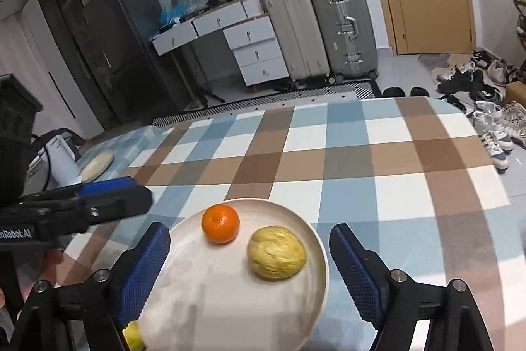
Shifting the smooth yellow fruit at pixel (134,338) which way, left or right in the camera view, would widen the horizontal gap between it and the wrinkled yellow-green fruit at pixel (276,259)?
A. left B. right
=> A.
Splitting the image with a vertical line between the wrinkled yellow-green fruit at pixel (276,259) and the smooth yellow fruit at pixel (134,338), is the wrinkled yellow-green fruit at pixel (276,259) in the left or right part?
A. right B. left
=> A.
